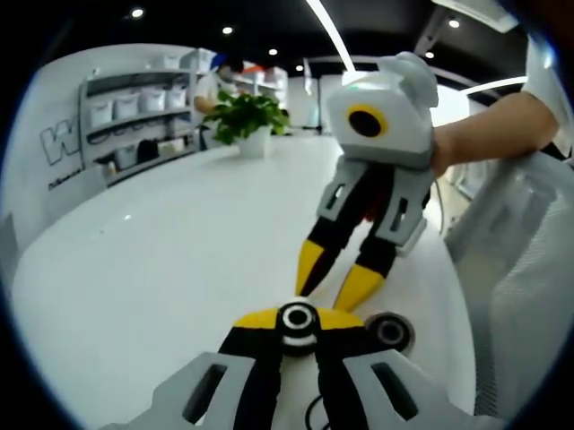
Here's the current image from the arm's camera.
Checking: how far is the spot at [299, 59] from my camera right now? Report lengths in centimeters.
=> 345.7 centimeters
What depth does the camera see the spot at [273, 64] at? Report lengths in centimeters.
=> 345.6 centimeters
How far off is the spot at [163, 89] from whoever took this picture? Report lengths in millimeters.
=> 1695 millimeters
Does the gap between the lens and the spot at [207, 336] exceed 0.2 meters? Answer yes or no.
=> no
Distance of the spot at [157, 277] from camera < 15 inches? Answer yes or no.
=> yes
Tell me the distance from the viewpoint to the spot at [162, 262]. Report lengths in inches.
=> 7.4 inches
